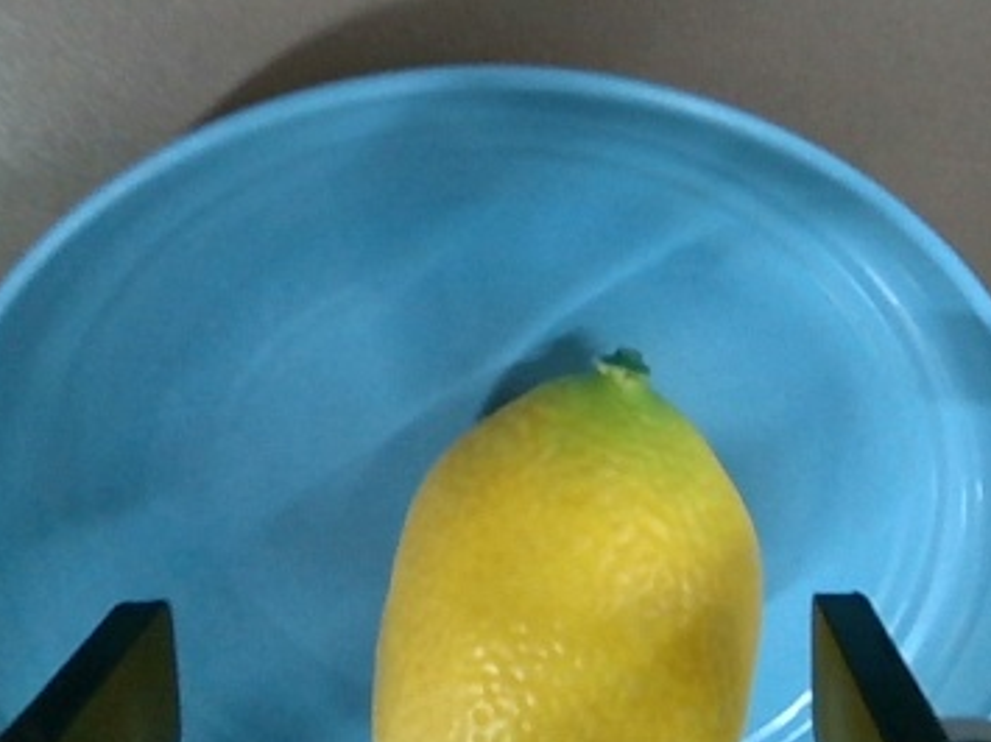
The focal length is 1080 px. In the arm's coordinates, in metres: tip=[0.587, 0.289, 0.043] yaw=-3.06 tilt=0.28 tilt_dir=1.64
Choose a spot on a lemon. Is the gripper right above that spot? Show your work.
Lemon: pixel (570, 634)
Spot straight below the gripper: (496, 612)
Error right in the picture ≈ 0.011 m
Error up in the picture ≈ -0.001 m
Picture right, in the arm's axes = (cos(yaw), sin(yaw)) = (cos(-3.06), sin(-3.06)) = (-0.997, -0.082)
Picture up, in the arm's axes = (-sin(yaw), cos(yaw)) = (0.082, -0.997)
Move = error right × picture right + error up × picture up = 0.011 × (-0.997, -0.082) + (-0.001) × (0.082, -0.997) = (-0.011, 0.000) m
New position = tip + move = (0.587, 0.289) + (-0.011, 0.000) = (0.576, 0.289) m
Length of the move = √((-0.011)² + 0.000²) = 0.011 m
Lined up (within 0.02 m)? 0.011 < 0.02, so yes
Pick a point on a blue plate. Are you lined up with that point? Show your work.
Blue plate: pixel (252, 352)
Spot straight below the gripper: (496, 612)
Error right in the picture ≈ -0.047 m
Error up in the picture ≈ 0.020 m
Picture right, in the arm's axes = (cos(yaw), sin(yaw)) = (cos(-3.06), sin(-3.06)) = (-0.997, -0.082)
Picture up, in the arm's axes = (-sin(yaw), cos(yaw)) = (0.082, -0.997)
Move = error right × picture right + error up × picture up = -0.047 × (-0.997, -0.082) + 0.020 × (0.082, -0.997) = (0.048, -0.016) m
New position = tip + move = (0.587, 0.289) + (0.048, -0.016) = (0.635, 0.273) m
Length of the move = √(0.048² + (-0.016)²) = 0.051 m
Lined up (within 0.02 m)? 0.051 ≥ 0.02, so no
